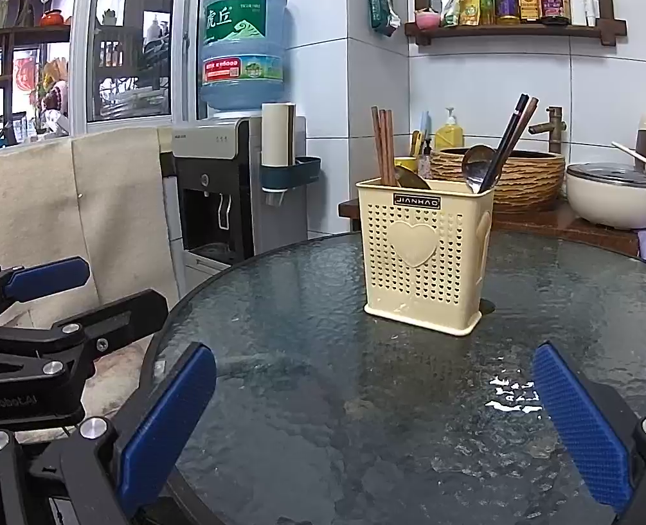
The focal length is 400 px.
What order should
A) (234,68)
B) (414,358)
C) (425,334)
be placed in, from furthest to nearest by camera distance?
1. (234,68)
2. (425,334)
3. (414,358)

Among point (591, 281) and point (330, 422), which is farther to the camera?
point (591, 281)

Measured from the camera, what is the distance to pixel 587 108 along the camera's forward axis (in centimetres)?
98.1

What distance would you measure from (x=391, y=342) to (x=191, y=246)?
0.992 meters

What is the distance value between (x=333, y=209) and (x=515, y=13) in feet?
2.845

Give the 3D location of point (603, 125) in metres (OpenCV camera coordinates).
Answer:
(0.880, -0.423, 0.965)

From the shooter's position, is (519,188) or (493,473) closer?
(493,473)

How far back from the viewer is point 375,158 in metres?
1.232

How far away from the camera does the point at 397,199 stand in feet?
1.312

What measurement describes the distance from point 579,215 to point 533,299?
1.655ft

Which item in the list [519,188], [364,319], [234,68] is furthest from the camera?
[234,68]

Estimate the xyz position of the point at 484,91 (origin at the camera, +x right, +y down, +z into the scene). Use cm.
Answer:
(54.1, -58.0, 117.8)

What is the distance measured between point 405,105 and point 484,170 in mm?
1072

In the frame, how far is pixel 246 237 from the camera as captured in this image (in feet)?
3.596

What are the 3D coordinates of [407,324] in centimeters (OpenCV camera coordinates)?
(9.5, 7.2, 44.6)

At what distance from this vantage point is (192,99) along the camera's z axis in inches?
48.53

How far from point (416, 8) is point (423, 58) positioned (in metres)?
0.197

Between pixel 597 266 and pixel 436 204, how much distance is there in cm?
39.5

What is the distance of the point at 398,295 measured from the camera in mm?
442

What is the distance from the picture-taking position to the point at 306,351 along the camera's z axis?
0.405m

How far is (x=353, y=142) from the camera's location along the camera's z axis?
113.0 cm

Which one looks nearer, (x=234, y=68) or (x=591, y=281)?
(x=591, y=281)

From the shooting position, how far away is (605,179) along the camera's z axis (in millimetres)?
686
